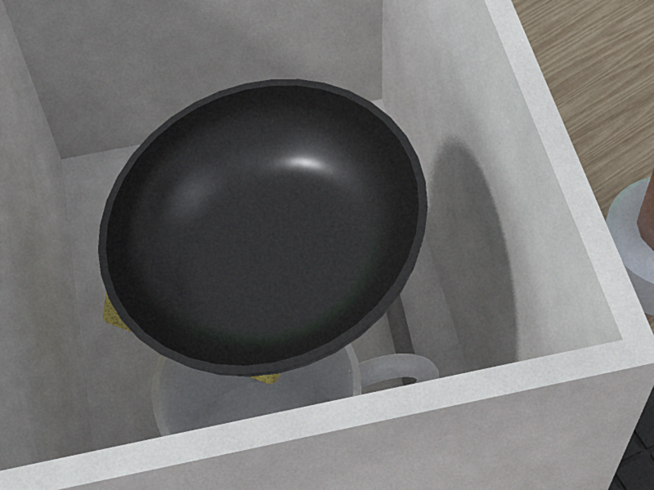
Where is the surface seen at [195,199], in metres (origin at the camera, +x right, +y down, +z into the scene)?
(-0.050, -0.017, 0.448)

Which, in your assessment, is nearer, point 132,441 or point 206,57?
point 132,441

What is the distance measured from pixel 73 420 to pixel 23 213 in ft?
0.307

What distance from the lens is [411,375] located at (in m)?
0.494

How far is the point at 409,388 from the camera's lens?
320mm

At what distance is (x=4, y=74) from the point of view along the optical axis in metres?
0.506

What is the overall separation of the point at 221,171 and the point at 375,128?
0.065 metres

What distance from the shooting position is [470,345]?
0.546 meters

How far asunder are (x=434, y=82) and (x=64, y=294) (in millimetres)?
201

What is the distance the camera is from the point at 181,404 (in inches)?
20.49

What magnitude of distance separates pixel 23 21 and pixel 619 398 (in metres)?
0.352

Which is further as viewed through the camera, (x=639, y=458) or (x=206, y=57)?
(x=206, y=57)

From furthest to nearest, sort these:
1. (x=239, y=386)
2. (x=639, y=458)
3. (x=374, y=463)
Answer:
(x=239, y=386) → (x=639, y=458) → (x=374, y=463)

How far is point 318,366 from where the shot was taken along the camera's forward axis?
532 mm

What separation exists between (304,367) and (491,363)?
90mm

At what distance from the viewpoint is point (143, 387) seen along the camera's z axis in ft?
1.854

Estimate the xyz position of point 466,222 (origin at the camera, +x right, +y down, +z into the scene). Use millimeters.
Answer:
(60, -10, 501)

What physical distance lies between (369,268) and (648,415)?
7.35 inches

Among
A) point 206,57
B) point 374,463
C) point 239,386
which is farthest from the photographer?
point 206,57

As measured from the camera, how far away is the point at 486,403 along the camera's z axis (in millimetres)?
320

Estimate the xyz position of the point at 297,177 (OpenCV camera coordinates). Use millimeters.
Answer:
(-11, -26, 448)

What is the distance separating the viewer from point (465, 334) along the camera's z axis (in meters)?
0.552

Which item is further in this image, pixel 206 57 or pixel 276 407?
pixel 206 57
